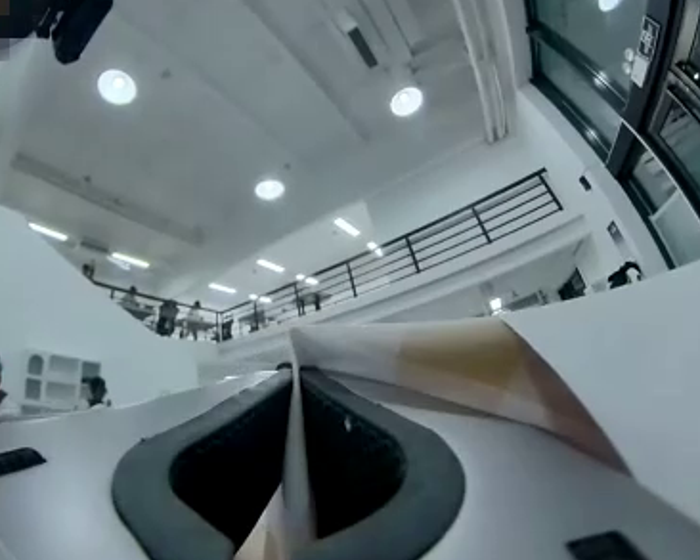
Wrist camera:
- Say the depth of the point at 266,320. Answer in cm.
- 683.4 centimetres
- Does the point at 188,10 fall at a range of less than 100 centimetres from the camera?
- nope
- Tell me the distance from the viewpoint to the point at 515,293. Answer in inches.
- 230.3 inches
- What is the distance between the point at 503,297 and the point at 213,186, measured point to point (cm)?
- 668.6 centimetres
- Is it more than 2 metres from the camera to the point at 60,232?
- yep
